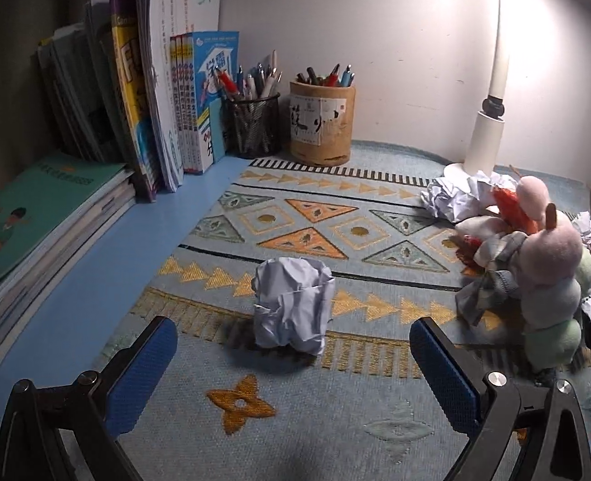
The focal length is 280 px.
Prompt: How far is point column 204, row 132 from me, looking through this camera?
Response: 14.3 inches

Prompt: How far is point column 311, row 18 from me, looking through this camera?
Response: 13.2 inches

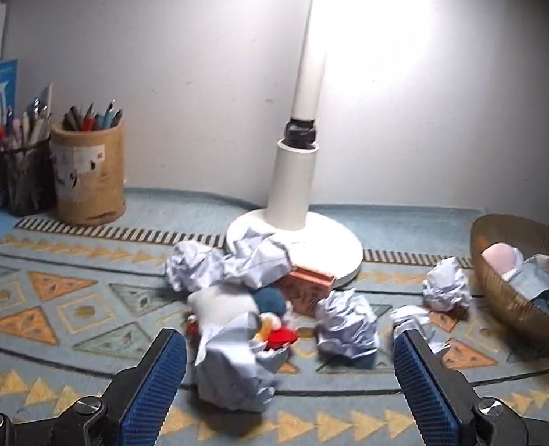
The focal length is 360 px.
Prompt: How far is point column 288, row 264 from me, looking through this camera?
Response: 11.5 inches

Prompt: How far is point column 93, row 134 from me, looking through this camera?
Response: 14.2 inches

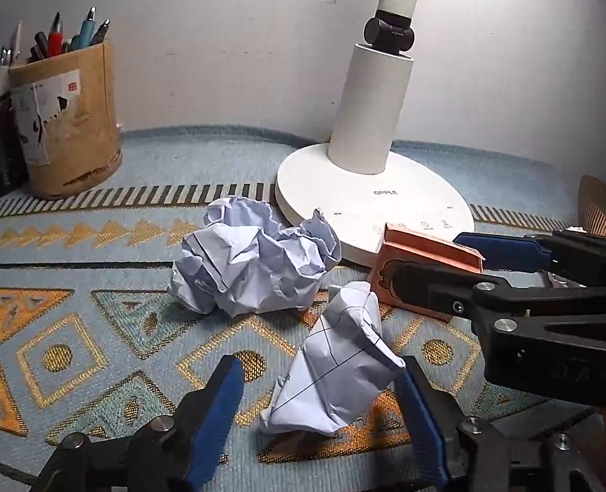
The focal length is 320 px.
Prompt: How far is point column 237, row 275 from me, looking through this camera?
Response: 5.2 inches

Prompt: How far is point column 549, row 245 from me, looking through this camera?
Response: 5.2 inches

